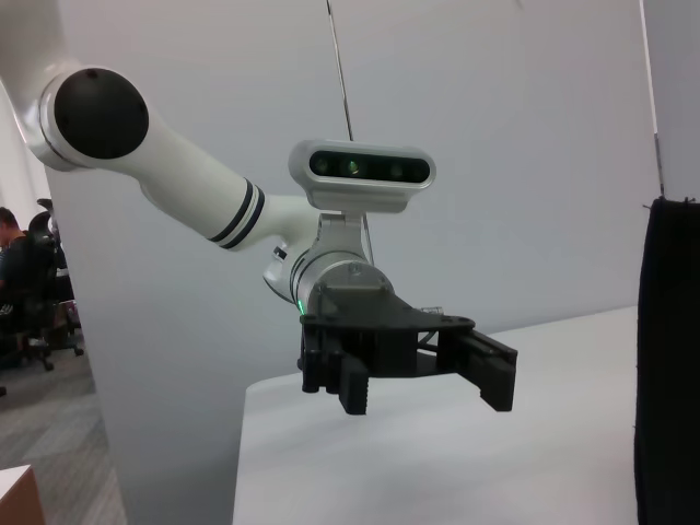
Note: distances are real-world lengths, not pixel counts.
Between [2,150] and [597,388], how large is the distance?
442.4 cm

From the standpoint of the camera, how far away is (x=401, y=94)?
85.2 cm

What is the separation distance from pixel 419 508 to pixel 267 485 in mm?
141

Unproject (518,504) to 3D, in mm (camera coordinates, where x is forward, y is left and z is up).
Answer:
(468, -113, -169)

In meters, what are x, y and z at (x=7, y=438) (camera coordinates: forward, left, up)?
(2.862, 1.500, -0.745)

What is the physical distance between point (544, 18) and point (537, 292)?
0.36 metres

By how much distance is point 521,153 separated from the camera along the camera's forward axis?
88.3cm

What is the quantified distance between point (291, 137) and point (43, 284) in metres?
3.85

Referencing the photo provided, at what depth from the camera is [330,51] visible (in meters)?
0.83

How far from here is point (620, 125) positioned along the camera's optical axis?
88.9 cm

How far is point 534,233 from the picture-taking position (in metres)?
0.90

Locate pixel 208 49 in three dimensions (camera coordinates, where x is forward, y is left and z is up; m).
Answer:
(0.818, 0.183, 0.263)

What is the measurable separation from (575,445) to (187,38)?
0.63 m

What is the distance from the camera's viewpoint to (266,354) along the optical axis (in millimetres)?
890

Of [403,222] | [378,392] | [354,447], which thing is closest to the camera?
[354,447]

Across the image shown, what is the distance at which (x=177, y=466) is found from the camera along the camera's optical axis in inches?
35.58

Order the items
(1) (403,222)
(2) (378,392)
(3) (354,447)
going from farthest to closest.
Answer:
(1) (403,222)
(2) (378,392)
(3) (354,447)

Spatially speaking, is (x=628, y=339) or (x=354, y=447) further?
(x=628, y=339)

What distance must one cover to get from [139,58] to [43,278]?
3787 mm

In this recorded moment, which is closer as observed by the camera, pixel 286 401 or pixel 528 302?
pixel 286 401

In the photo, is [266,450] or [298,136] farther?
[298,136]

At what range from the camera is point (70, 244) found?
84.3 cm

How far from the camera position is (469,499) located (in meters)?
0.48
